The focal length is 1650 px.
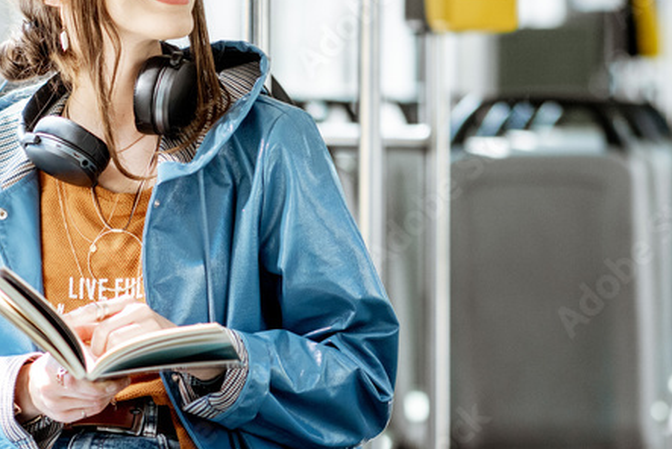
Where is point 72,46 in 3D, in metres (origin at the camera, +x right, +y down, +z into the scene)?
(-0.33, -0.22, 2.04)

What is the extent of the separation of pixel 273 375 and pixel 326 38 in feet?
15.0

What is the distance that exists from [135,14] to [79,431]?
50 cm

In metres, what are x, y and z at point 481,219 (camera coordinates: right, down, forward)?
(0.34, -0.01, 3.89)

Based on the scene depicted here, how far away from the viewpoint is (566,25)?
630cm

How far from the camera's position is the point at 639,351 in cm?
385

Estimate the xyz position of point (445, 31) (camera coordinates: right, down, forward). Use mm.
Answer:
(210, -373, 3184)

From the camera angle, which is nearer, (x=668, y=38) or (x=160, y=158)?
(x=160, y=158)

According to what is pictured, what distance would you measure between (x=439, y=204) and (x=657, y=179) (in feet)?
3.24

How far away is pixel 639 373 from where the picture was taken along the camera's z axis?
384 centimetres

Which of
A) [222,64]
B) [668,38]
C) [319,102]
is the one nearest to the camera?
[222,64]

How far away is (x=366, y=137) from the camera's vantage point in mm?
2715

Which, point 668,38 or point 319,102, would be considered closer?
point 319,102

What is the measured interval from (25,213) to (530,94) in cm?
255

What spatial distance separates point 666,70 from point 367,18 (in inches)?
247

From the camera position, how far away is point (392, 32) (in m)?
7.05

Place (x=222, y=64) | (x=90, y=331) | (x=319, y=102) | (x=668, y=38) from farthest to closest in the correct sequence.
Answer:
(x=668, y=38)
(x=319, y=102)
(x=222, y=64)
(x=90, y=331)

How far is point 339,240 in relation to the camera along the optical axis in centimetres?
189

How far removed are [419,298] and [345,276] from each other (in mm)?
2140

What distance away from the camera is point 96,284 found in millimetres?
1908

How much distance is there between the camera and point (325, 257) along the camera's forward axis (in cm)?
187

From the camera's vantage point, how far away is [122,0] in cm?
198

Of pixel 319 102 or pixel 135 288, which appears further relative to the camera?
pixel 319 102
